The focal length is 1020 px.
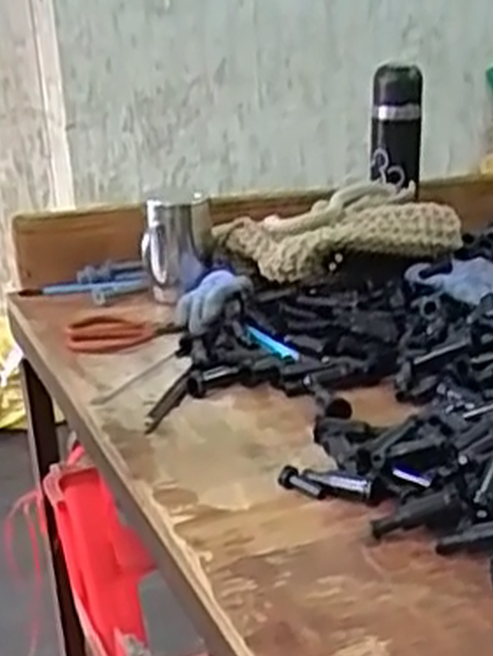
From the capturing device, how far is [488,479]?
2.281ft

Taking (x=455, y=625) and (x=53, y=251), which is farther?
(x=53, y=251)

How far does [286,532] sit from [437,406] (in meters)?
0.224

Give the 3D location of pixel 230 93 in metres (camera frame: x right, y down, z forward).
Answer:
(-0.036, -0.591, 2.715)

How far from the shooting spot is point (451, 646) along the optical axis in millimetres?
578

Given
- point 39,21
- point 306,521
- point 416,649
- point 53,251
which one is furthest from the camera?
point 39,21

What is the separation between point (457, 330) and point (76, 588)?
0.584 meters

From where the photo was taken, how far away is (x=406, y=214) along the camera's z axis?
3.593 feet

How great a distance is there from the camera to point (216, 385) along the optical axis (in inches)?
36.79

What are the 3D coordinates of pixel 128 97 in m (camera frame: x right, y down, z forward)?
(-0.287, -0.564, 2.653)

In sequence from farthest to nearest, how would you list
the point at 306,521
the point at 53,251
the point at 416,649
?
the point at 53,251
the point at 306,521
the point at 416,649

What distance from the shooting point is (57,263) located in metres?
1.260

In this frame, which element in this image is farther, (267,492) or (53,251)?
(53,251)

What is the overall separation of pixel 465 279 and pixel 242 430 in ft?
1.120

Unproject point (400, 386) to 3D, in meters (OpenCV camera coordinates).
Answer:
(0.139, 0.053, 0.911)

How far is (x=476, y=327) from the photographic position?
0.972 m

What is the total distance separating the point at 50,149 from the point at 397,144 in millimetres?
1699

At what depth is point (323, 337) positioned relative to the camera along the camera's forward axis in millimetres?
1011

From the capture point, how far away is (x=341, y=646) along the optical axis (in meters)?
0.585

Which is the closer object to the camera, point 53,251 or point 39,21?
point 53,251

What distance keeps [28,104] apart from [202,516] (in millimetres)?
2189

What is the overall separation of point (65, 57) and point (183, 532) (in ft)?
6.906

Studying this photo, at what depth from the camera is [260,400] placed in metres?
0.916
